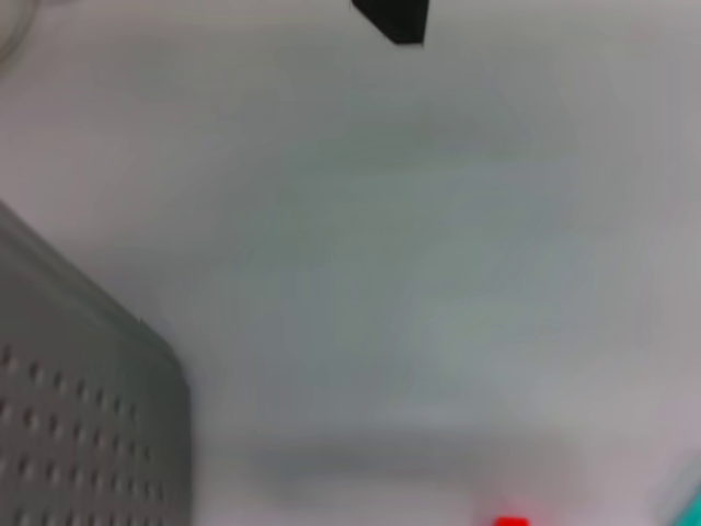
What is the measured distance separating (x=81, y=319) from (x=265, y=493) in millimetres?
101

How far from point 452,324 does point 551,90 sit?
109 mm

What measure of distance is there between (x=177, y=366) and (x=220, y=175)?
0.088 m

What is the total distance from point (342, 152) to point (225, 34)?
9.1 centimetres

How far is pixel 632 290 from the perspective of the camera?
0.243m

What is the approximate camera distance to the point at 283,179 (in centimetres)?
28.5

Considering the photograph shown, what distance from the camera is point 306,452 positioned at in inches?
9.48

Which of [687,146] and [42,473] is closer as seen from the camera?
[42,473]

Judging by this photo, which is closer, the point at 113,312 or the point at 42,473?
the point at 42,473

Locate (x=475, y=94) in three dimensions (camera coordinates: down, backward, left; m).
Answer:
(-0.073, -0.285, -0.056)

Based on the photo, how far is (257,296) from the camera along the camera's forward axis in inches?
10.50

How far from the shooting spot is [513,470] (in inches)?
8.93

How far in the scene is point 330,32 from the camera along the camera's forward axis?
31.0 cm

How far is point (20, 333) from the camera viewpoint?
0.478ft

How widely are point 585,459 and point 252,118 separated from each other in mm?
193

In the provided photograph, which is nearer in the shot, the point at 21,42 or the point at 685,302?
the point at 685,302

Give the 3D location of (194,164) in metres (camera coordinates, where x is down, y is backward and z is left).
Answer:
(-0.045, -0.295, 0.066)

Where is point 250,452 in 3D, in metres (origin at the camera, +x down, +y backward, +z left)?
(0.067, -0.244, 0.034)

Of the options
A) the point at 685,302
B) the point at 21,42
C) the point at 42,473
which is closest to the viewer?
the point at 42,473

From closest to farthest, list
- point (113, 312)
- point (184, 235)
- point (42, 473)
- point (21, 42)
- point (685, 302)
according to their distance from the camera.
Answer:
point (42, 473) < point (113, 312) < point (685, 302) < point (184, 235) < point (21, 42)

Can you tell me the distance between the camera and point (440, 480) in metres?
0.230

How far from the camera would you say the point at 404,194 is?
0.273 meters

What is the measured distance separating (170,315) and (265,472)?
7.5 cm
